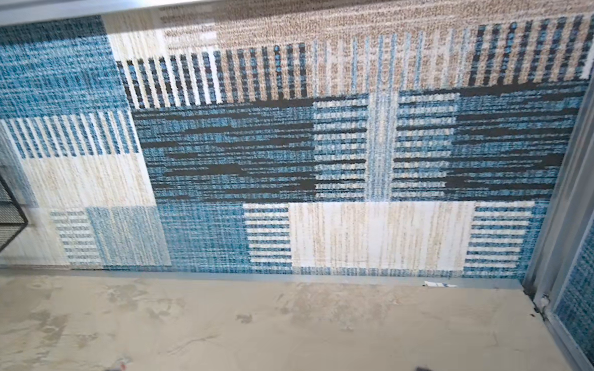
**Is the camera closer to pixel x=28, y=149 than to pixel x=388, y=25?**
Nope.

**Give me the depth of pixel x=277, y=338. (Unit: millimeters)**
Depth: 430 millimetres.

**Which is closer: pixel x=440, y=336, pixel x=156, y=163?**
Pixel x=440, y=336 sits closer.

**Find the distance between pixel x=543, y=11 and the camera. (Unit: millimeters)**
The depth is 378 millimetres.

**From where this photo was taken, how far away is pixel x=227, y=295? (Unit: millimeters)**
Its depth is about 494 millimetres.

**Using depth, how far is pixel x=543, y=11 from pixel x=156, y=163? (Unit: millimeters)**
Looks like 493 millimetres.

